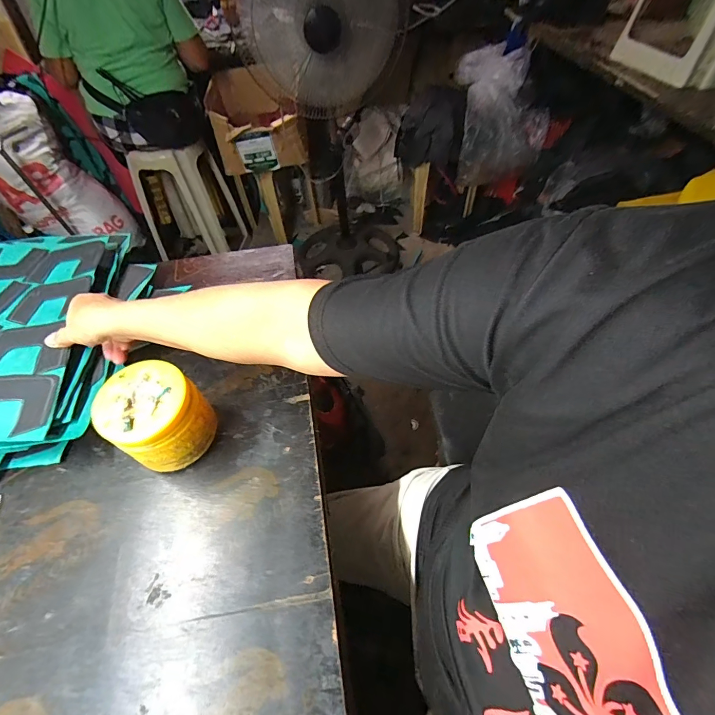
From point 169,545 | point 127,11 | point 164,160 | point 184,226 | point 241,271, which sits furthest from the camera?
point 184,226

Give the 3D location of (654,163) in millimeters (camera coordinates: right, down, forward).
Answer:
(1043, -683, 1296)

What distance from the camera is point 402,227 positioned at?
1857 mm

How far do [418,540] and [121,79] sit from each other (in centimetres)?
155.5

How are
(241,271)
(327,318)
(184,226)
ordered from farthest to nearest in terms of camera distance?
(184,226), (241,271), (327,318)

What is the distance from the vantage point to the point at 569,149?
1.488 meters

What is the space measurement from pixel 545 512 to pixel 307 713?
266mm

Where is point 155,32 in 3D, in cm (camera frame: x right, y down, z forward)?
(-65.2, -104.9, 118.8)

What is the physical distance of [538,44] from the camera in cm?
127.0

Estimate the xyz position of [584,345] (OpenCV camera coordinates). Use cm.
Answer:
(10.5, -0.5, 17.1)

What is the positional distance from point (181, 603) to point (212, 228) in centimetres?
150.6

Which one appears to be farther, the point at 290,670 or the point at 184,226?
the point at 184,226

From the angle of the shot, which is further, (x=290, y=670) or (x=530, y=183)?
(x=530, y=183)

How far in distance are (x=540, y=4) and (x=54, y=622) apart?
203.8 cm

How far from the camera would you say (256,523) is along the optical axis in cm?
39.2

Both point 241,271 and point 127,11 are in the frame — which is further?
point 127,11

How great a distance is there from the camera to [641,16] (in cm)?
102.6

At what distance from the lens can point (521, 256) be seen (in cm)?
19.0

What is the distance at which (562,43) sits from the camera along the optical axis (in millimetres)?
1198

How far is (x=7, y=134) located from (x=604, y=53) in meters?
1.972

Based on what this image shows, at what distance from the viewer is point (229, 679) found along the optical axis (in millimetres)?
318

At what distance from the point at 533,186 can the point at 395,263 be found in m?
0.653

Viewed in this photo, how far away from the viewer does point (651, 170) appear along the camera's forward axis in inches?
50.65
